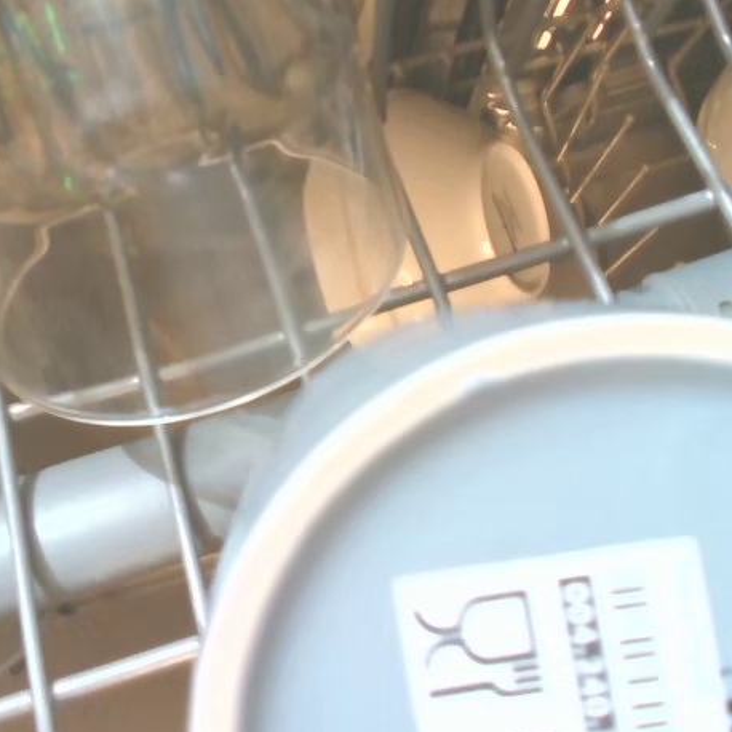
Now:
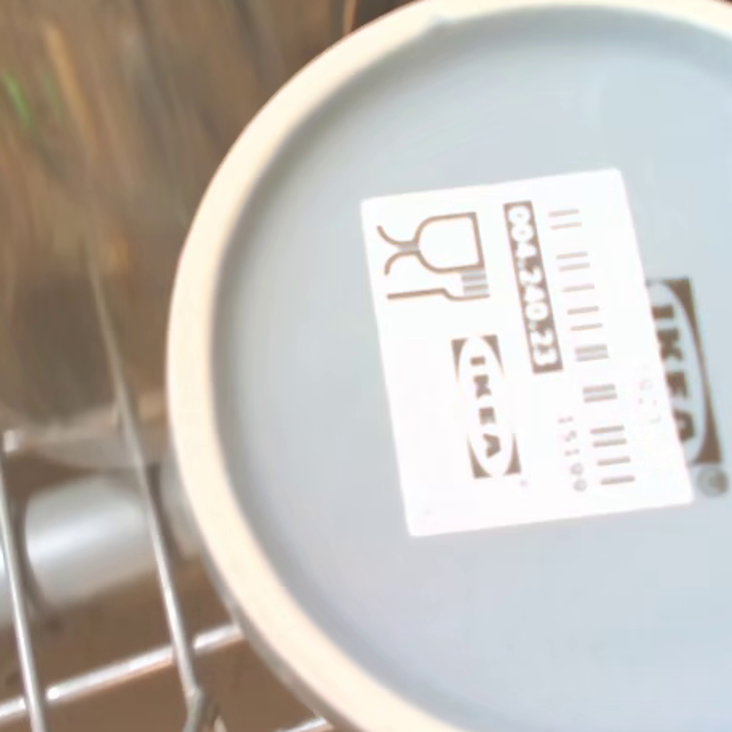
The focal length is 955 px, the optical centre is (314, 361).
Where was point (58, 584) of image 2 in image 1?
[70, 566]
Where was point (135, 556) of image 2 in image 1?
[157, 539]
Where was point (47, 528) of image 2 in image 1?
[58, 502]
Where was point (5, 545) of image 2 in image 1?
[11, 525]
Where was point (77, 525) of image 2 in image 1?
[92, 501]
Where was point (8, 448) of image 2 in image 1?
[17, 412]
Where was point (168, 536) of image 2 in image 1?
[194, 516]
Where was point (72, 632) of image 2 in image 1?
[84, 620]
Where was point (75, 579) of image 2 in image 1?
[89, 561]
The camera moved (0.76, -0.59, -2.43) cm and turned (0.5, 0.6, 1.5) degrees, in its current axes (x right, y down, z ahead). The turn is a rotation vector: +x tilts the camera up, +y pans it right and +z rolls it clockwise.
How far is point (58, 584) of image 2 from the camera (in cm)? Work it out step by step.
In image 1: (70, 566)
Lens distortion: small
With the camera's turn undone = (70, 566) rotated by (-0.5, -0.6, -1.5) degrees = (64, 582)
Disparity in x = 64 - 58 = 6 px, too small to triangulate
Depth: about 21.8 cm
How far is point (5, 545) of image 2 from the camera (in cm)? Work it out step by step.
In image 1: (11, 525)
Lens distortion: small
With the camera's turn undone = (11, 525) rotated by (-0.5, -0.6, -1.5) degrees = (4, 542)
Disparity in y = 542 - 545 = -3 px, too small to triangulate
Depth: about 21.6 cm
